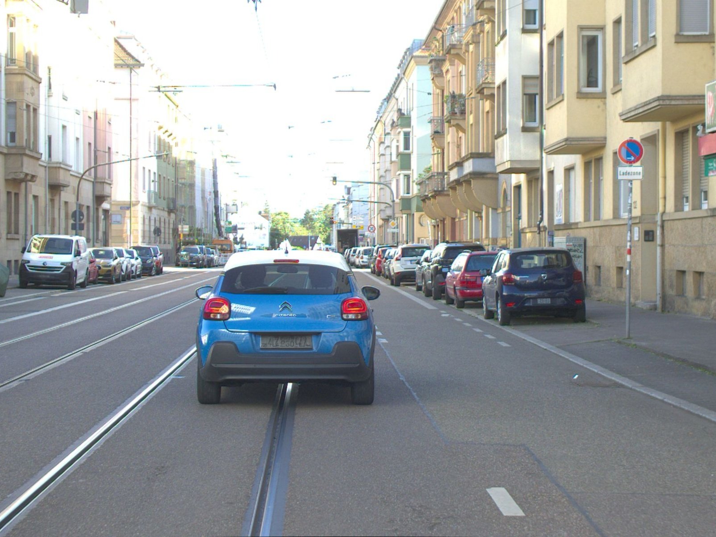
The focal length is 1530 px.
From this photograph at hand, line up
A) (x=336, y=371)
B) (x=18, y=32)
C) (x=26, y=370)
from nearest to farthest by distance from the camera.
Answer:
(x=336, y=371), (x=26, y=370), (x=18, y=32)

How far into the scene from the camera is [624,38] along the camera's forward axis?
38.6m

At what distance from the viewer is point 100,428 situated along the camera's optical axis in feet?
43.5

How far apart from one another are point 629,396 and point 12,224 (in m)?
47.3

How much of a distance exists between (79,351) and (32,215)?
4397 centimetres

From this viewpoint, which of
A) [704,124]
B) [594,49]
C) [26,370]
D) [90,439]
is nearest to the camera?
[90,439]

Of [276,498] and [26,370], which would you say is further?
[26,370]

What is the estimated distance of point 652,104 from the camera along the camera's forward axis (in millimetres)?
30443

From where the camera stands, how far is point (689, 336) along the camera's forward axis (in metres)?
25.6

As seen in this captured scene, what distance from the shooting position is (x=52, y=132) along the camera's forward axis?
6567 cm

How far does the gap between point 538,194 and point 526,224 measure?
10.8 ft

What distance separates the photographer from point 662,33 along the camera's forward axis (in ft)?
98.5

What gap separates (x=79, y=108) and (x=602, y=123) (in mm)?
39723

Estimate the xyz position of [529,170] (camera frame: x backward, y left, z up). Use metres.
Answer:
(-50.23, -5.59, 3.19)

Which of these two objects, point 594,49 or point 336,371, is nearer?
point 336,371

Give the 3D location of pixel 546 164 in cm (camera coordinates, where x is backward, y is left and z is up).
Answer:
(-5015, -615, 337)

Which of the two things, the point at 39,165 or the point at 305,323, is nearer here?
the point at 305,323

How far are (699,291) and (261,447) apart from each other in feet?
67.5

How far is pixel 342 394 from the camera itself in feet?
47.5

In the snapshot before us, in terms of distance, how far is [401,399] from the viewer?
16.0 meters

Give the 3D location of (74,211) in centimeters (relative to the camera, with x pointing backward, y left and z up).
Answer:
(-7570, 1405, 280)

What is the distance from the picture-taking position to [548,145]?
5014 cm

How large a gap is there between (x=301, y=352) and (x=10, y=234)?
48.5 m
